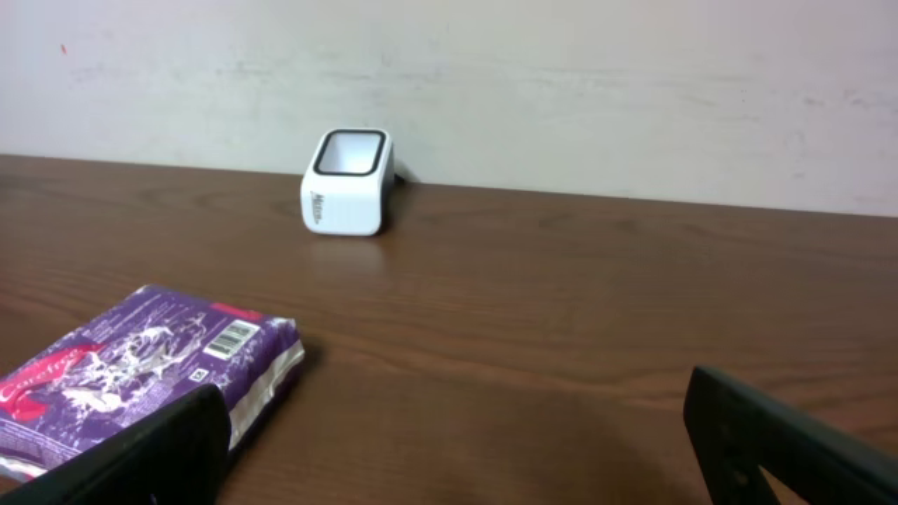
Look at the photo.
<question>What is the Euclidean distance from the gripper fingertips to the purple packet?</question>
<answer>23.6 cm</answer>
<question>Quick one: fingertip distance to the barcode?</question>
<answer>22.0 cm</answer>
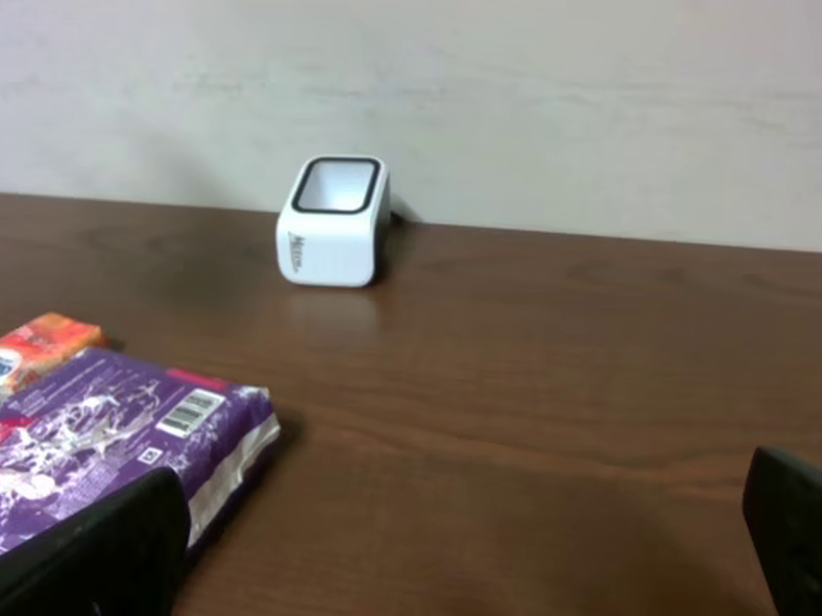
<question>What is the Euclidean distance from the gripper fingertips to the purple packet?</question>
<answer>23.4 cm</answer>
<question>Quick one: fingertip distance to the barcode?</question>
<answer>22.5 cm</answer>
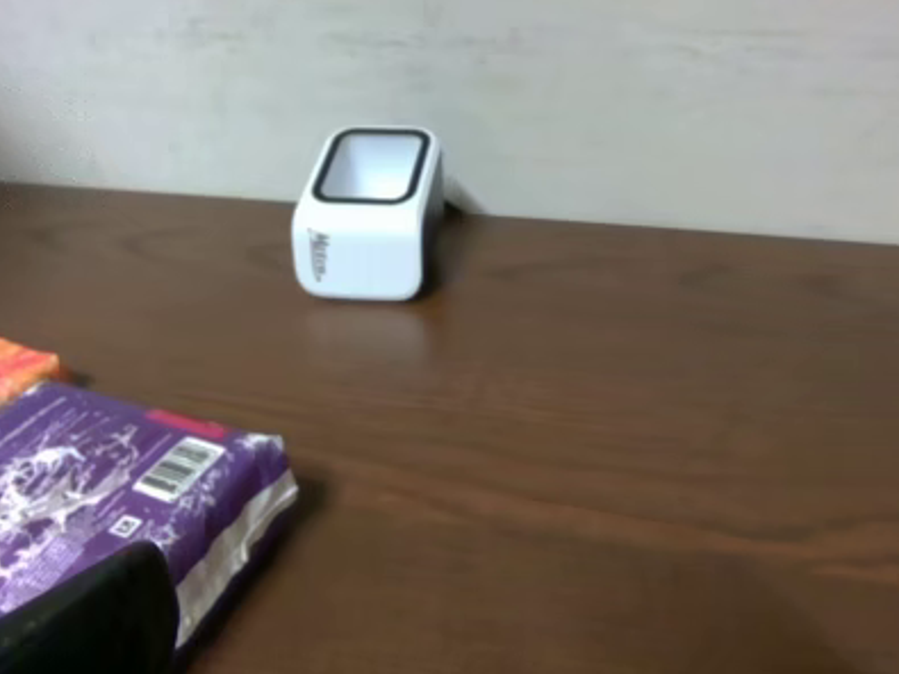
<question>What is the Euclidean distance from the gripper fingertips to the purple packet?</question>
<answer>23.5 cm</answer>
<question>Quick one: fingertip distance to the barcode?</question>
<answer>22.6 cm</answer>
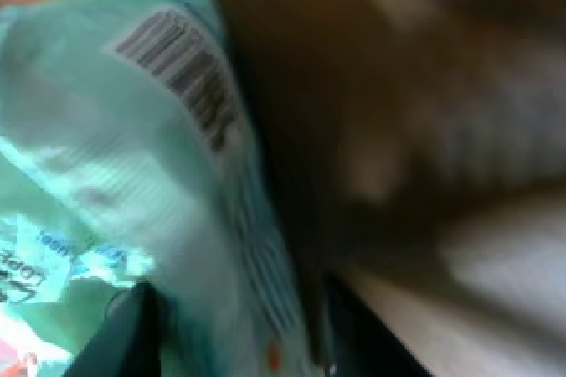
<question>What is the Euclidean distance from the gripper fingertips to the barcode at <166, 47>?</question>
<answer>4.9 cm</answer>
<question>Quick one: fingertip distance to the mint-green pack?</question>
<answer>4.0 cm</answer>
